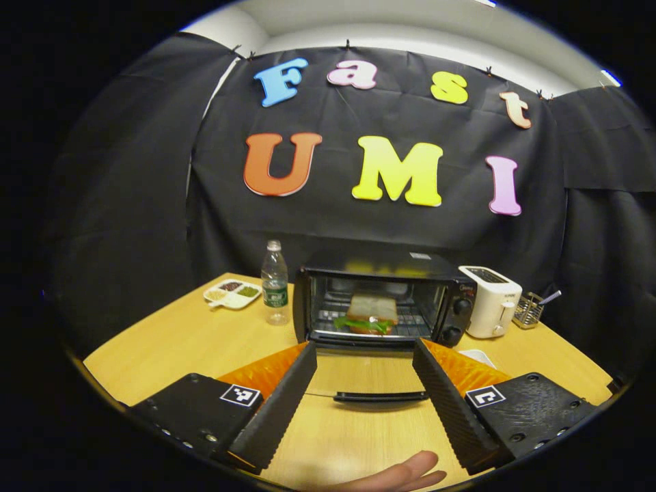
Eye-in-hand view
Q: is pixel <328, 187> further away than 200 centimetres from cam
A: no
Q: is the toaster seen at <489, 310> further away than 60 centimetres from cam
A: no
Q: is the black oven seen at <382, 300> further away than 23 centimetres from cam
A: yes
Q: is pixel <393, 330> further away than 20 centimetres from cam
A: yes
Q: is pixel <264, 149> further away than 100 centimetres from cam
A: no
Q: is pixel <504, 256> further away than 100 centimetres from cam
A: no
